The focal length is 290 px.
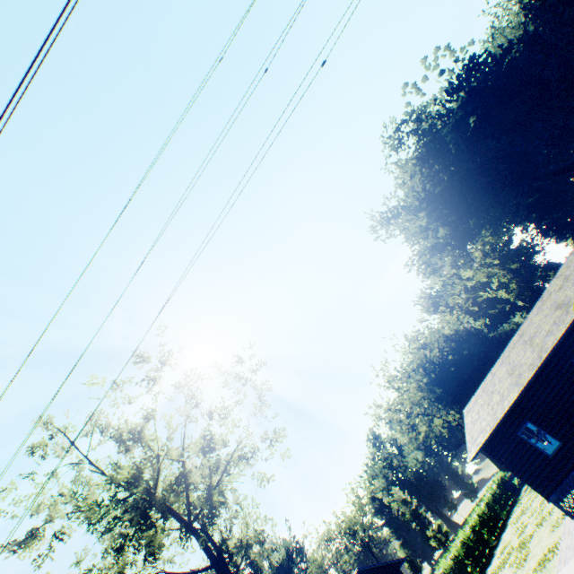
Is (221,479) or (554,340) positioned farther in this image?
(221,479)

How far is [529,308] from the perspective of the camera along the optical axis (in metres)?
49.0

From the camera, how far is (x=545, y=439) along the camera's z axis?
2142 centimetres

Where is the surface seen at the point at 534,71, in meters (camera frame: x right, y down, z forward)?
(27.87, -24.24, 32.25)

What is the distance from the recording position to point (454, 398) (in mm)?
37781

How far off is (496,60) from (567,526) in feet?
143

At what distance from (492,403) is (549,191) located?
3305cm

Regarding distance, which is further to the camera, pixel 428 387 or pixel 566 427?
pixel 428 387

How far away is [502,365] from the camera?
1973 centimetres

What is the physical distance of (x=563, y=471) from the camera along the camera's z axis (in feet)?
48.5

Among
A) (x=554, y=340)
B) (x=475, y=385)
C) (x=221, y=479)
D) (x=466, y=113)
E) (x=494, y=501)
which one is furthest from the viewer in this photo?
(x=475, y=385)

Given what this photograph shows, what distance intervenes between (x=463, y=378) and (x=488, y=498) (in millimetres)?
13818

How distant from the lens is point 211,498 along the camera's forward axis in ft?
56.7

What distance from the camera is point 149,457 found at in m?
17.6

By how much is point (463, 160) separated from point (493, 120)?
454 cm

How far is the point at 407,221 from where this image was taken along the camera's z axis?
38.8 meters

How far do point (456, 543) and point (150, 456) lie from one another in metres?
28.6

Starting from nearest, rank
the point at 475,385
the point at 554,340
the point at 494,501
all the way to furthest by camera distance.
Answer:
1. the point at 554,340
2. the point at 494,501
3. the point at 475,385

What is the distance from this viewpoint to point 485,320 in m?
51.2

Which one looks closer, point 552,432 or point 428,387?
point 552,432

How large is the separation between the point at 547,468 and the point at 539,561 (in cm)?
438

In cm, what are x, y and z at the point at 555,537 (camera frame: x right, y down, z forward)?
(1399, 1305, 1495)

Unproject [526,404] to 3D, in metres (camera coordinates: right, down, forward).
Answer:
(13.39, 6.56, 16.08)
